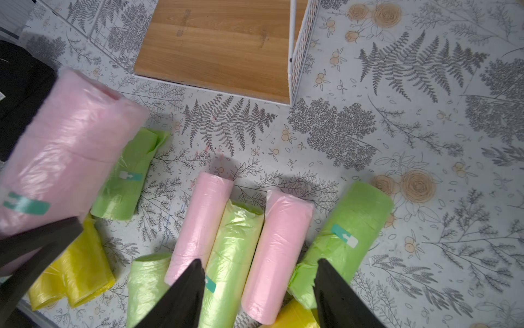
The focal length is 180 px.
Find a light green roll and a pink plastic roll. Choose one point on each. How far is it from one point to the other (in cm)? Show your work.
Light green roll: at (148, 287), depth ≈ 23.2 cm
Pink plastic roll: at (288, 211), depth ≈ 21.9 cm
Difference in the image plane ≈ 19.9 cm
Depth difference = 23.2 - 21.9 = 1.3 cm
Distance = sqrt(difference in the image plane^2 + depth difference^2) = sqrt(19.9^2 + 1.3^2) = 19.9 cm
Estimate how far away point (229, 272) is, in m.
0.21
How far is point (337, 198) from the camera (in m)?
0.25
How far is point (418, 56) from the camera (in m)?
0.26
